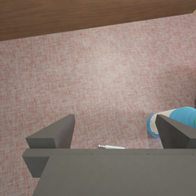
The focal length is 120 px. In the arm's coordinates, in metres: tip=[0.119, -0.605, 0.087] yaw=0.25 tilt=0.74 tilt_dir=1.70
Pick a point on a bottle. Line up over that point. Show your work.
Bottle: pixel (194, 120)
Going straight down, the gripper lands at: (103, 122)
Offset right in the picture: about 0.104 m
Offset up in the picture: about -0.001 m
Picture right, in the arm's axes = (cos(yaw), sin(yaw)) = (cos(0.25), sin(0.25)) = (0.969, 0.247)
Picture up, in the arm's axes = (-sin(yaw), cos(yaw)) = (-0.247, 0.969)
Move = offset right * picture right + offset up * picture up = 0.104 * (0.969, 0.247) + (-0.001) * (-0.247, 0.969) = (0.101, 0.025) m
Target = tip + move = (0.119, -0.605) + (0.101, 0.025) = (0.220, -0.580) m
Length of the move = sqrt(0.101^2 + 0.025^2) = 0.104 m
Lined up before moving (within 0.02 m)? 0.104 >= 0.02, so no
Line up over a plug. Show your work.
Plug: pixel (111, 146)
Going straight down, the gripper lands at: (103, 122)
Offset right in the picture: about 0.013 m
Offset up in the picture: about -0.046 m
Picture right, in the arm's axes = (cos(yaw), sin(yaw)) = (cos(0.25), sin(0.25)) = (0.969, 0.247)
Picture up, in the arm's axes = (-sin(yaw), cos(yaw)) = (-0.247, 0.969)
Move = offset right * picture right + offset up * picture up = 0.013 * (0.969, 0.247) + (-0.046) * (-0.247, 0.969) = (0.024, -0.041) m
Target = tip + move = (0.119, -0.605) + (0.024, -0.041) = (0.143, -0.646) m
Length of the move = sqrt(0.024^2 + (-0.041)^2) = 0.048 m
Lined up before moving (within 0.02 m)? 0.048 >= 0.02, so no
